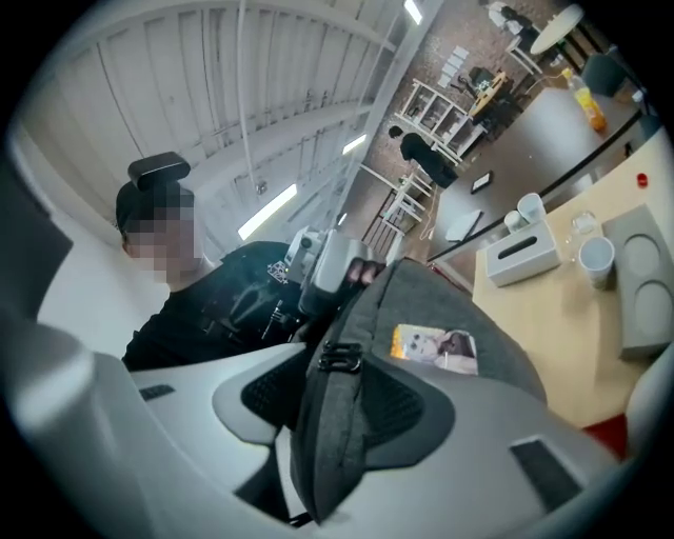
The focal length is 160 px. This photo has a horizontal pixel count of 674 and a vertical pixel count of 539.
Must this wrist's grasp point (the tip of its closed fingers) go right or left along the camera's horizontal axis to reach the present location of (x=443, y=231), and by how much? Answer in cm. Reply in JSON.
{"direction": "right", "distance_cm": 68.0}

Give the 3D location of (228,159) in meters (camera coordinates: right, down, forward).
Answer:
(-1.269, -1.275, 1.418)

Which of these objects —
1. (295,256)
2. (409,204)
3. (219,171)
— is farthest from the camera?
(409,204)

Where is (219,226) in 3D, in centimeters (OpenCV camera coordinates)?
(-182.2, -65.0, 209.9)

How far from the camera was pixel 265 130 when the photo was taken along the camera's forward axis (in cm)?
161.0

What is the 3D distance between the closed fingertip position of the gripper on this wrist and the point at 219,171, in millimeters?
2203

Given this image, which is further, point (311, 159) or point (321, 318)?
point (311, 159)

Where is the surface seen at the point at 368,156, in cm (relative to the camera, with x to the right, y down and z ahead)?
(98.1, -353.2, 433.2)

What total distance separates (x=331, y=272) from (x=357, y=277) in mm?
46

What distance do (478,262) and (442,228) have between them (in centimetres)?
46.5

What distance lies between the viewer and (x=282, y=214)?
352.6 cm

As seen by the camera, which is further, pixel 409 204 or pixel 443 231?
pixel 409 204

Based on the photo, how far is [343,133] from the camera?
11.076 ft

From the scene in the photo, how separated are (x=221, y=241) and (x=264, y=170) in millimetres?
1400

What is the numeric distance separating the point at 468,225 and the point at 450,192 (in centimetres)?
62.1

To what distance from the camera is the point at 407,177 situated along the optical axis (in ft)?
13.560

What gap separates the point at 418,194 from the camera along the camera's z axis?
4216 mm

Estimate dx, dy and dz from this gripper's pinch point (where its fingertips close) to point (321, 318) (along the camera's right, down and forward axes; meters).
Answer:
(-0.009, 0.000, 0.055)

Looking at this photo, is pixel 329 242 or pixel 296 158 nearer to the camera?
pixel 329 242

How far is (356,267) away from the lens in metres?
0.184

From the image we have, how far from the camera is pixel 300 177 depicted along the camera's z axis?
10.951 feet

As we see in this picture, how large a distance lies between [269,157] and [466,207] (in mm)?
2712

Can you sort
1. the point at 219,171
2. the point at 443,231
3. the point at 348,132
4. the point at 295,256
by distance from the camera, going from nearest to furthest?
the point at 295,256 → the point at 443,231 → the point at 219,171 → the point at 348,132

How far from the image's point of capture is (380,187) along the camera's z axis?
15.071ft

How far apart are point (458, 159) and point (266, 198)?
4.514 meters

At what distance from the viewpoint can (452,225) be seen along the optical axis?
2.636 feet
